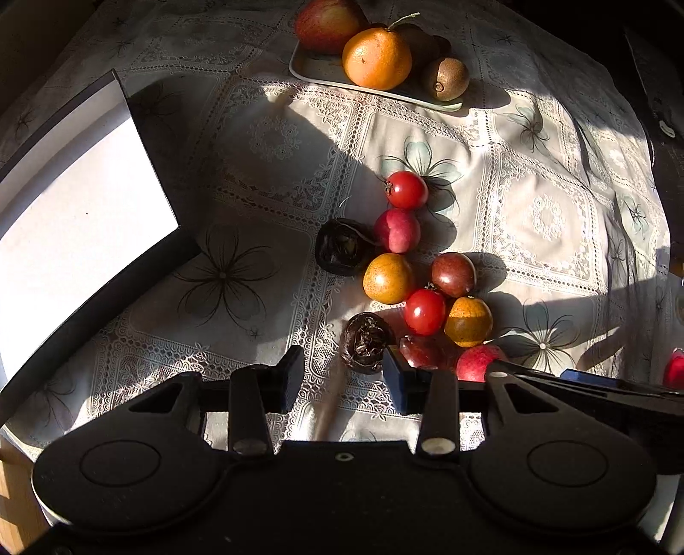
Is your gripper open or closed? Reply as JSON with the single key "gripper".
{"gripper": "open"}

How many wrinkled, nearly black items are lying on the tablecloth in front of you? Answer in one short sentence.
There are two wrinkled, nearly black items on the tablecloth.

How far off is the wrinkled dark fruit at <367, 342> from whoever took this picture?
Roughly 20.6 cm

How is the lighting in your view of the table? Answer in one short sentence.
Strong sunlight lights parts of the table while other areas are in dark shadow.

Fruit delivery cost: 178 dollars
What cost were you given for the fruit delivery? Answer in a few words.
178 dollars

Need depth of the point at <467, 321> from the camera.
Roughly 21.1 cm

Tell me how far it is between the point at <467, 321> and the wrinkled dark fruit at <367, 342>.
Roughly 7.2 cm

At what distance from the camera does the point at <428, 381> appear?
Roughly 10.0 cm

